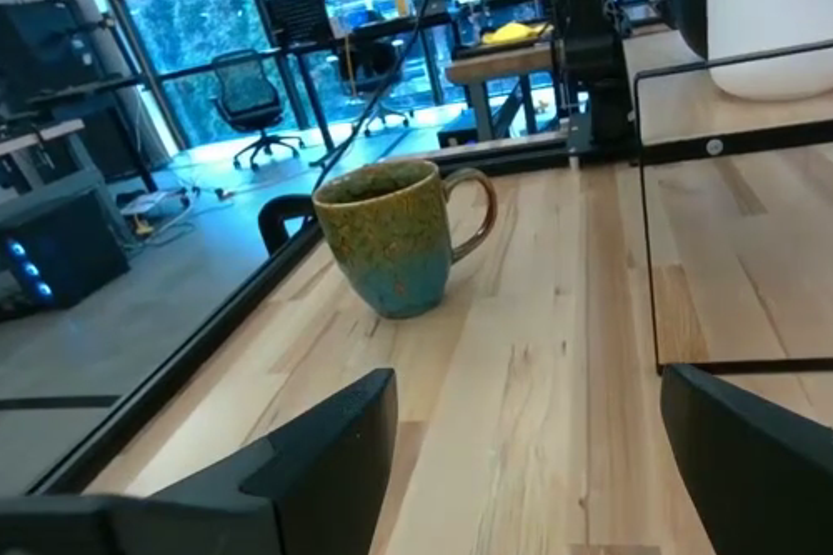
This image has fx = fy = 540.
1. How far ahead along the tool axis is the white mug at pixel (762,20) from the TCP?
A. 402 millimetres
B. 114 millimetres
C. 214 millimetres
C.
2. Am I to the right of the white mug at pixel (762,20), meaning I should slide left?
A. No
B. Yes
A.
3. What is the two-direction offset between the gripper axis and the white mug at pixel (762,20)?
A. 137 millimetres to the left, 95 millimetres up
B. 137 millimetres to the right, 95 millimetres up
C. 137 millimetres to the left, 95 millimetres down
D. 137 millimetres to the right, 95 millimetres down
B.
